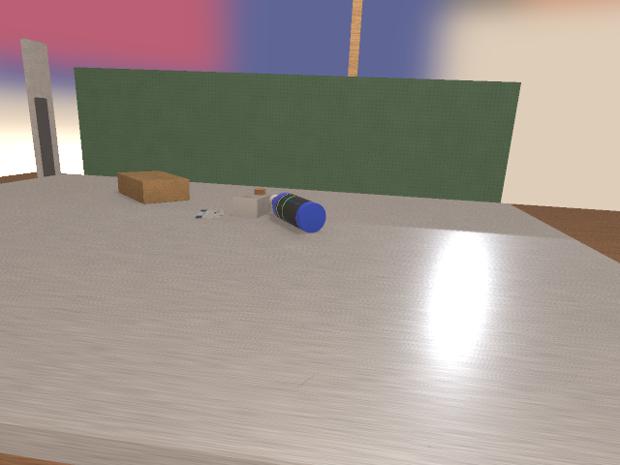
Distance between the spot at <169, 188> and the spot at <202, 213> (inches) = 6.6
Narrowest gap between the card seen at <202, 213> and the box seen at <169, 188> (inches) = 4.9
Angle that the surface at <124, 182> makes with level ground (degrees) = 90
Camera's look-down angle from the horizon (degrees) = 15
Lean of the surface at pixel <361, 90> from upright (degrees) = 0
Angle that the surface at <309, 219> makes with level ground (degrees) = 90
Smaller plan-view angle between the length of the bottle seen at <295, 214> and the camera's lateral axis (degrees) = 61
